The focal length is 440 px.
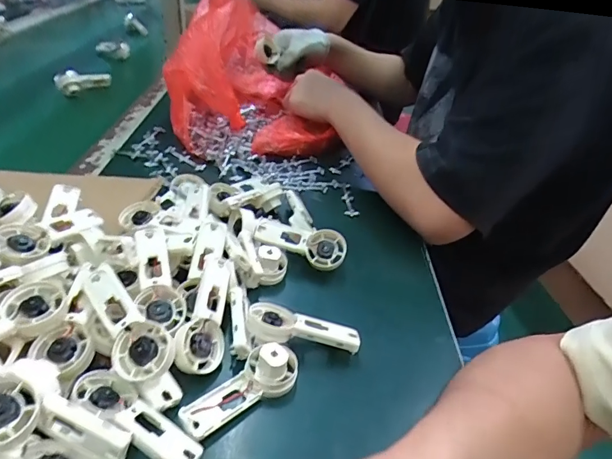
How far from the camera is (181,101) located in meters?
0.618

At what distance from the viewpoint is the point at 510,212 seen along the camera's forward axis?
0.538 metres

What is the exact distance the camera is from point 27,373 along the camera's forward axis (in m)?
0.268

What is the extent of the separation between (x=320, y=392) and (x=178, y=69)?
50.1 cm

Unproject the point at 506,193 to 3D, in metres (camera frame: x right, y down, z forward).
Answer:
(0.236, -0.042, 0.519)

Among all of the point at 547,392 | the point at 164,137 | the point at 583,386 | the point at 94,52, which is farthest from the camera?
the point at 94,52

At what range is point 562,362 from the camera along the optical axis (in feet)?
1.032

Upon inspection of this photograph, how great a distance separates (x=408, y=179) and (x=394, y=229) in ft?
0.192

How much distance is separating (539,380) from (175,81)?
1.850 feet

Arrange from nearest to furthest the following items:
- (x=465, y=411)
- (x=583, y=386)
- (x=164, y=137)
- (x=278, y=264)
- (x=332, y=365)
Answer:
(x=465, y=411) → (x=583, y=386) → (x=332, y=365) → (x=278, y=264) → (x=164, y=137)

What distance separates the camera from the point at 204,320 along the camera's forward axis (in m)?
0.342

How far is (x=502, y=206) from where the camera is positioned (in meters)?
0.525

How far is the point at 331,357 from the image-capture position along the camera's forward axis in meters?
0.368

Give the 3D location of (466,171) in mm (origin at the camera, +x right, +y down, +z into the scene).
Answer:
(171, -62, 468)

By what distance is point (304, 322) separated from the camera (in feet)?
1.198

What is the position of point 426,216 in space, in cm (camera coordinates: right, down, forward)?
(13.5, -1.4, 49.3)

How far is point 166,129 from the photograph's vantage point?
0.646m

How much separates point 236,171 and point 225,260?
22.6cm

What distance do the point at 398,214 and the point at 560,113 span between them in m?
0.205

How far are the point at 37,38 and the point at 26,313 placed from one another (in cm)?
104.6

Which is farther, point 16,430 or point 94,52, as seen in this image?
point 94,52

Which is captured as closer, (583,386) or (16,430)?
(16,430)
